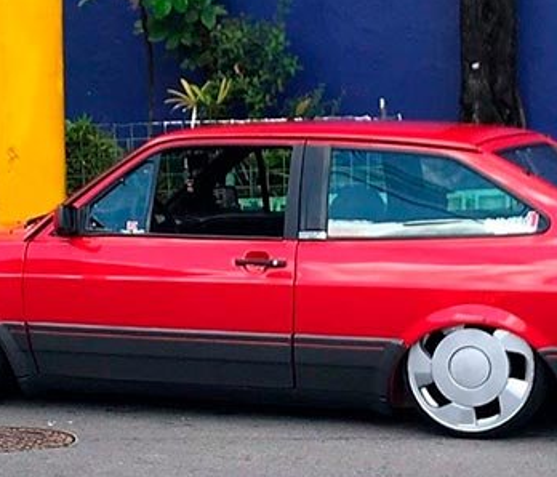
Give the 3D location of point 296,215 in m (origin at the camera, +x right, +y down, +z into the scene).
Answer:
(0.09, -0.11, 8.43)

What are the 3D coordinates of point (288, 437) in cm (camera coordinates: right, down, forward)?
(5, 94, 843)

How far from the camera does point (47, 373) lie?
29.2 feet

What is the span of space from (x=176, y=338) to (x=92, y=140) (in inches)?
217

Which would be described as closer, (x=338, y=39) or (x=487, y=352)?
(x=487, y=352)

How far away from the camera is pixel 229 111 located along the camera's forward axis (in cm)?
1438

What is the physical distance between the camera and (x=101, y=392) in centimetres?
926

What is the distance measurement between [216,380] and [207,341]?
0.67ft

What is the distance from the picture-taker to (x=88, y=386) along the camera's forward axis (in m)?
8.89

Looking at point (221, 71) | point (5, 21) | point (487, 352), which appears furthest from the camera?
point (221, 71)

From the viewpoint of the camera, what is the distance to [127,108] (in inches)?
597

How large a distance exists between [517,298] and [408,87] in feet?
21.1

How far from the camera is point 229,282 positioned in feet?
27.6

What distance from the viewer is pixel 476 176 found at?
8.26m

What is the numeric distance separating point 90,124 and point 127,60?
1154 mm

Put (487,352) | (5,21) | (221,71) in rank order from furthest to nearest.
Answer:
1. (221,71)
2. (5,21)
3. (487,352)

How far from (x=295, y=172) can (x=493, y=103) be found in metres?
5.26

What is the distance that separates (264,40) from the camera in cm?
1432

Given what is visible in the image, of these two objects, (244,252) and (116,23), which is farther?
(116,23)

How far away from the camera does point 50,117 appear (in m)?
11.0

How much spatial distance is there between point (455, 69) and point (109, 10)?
121 inches

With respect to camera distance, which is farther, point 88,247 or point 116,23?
point 116,23

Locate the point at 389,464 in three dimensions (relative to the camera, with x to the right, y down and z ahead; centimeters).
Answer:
(49, 99, 785)
